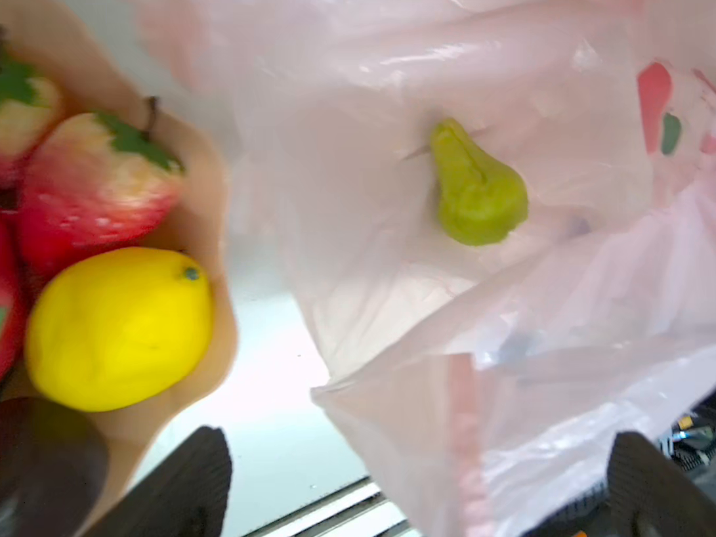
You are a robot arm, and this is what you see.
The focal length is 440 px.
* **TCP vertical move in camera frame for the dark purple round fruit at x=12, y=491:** Down.
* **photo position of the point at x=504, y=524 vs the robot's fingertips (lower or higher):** Lower.
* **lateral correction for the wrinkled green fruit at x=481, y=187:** Right.
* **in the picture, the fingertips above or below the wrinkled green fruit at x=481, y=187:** Below.
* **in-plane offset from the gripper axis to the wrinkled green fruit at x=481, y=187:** Right by 4 cm; down by 3 cm.
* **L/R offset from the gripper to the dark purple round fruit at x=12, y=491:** Left by 15 cm.
